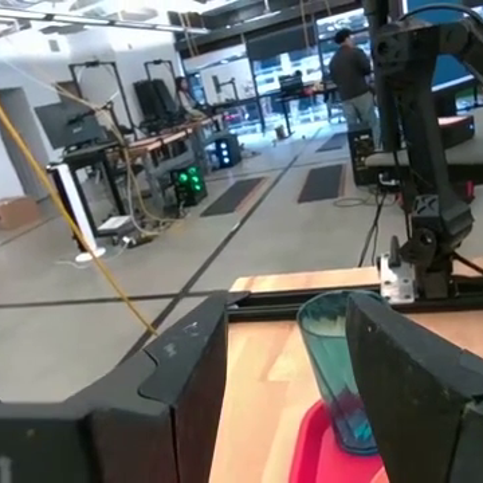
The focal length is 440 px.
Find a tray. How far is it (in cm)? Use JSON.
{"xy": [333, 463], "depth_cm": 45.4}
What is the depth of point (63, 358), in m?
2.604
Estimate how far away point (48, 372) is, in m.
2.511
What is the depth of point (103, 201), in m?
5.322
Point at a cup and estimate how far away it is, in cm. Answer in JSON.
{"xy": [321, 317], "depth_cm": 47.2}
